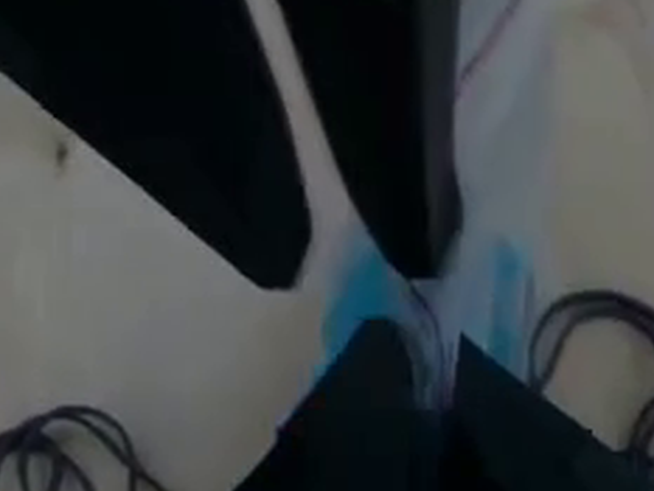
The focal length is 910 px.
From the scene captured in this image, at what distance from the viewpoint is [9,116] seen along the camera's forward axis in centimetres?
28.6

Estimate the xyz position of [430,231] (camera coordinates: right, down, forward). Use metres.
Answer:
(0.010, -0.001, 0.091)

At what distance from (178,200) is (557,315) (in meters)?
0.17

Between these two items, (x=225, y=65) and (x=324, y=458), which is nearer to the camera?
(x=324, y=458)

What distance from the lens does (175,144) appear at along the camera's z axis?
0.09 meters

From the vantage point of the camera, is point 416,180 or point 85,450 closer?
point 416,180

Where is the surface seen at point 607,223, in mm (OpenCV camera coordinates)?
(78, -6, 257)

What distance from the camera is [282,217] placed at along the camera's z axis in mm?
103

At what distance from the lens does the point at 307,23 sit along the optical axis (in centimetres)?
7.3

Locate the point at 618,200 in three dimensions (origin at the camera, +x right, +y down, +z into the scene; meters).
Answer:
(0.083, -0.013, 0.260)

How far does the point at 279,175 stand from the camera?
0.10 m

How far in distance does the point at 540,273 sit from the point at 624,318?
2.5cm

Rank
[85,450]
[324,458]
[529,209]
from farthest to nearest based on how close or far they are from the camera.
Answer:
[529,209], [85,450], [324,458]

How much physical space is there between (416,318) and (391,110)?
2.9 cm

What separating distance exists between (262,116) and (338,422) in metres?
0.04

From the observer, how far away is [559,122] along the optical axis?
0.27 m

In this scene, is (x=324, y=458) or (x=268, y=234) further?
(x=268, y=234)

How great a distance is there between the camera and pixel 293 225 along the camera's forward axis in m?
0.10

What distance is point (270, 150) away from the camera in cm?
10.3

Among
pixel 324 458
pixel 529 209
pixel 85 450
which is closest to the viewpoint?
pixel 324 458

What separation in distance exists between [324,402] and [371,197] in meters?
0.02

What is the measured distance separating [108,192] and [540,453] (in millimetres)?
220

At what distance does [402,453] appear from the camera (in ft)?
0.24
